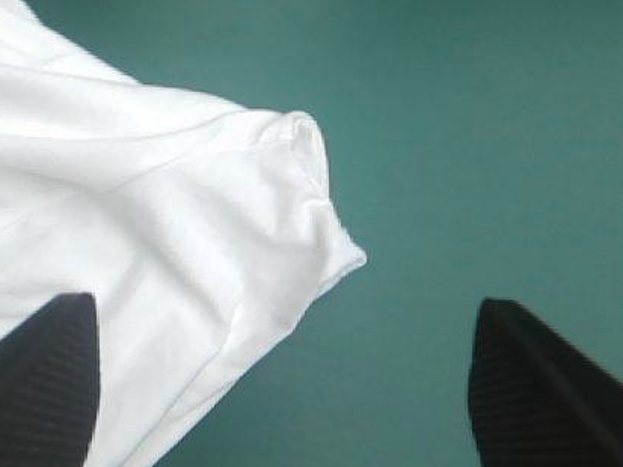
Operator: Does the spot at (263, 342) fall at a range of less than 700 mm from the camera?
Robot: yes
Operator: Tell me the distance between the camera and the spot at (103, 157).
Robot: around 353 mm
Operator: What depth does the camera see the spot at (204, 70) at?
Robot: around 370 mm
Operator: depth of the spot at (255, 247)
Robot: around 361 mm
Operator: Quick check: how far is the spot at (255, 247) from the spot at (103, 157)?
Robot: around 85 mm
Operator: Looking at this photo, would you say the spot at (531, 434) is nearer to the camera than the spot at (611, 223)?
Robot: yes
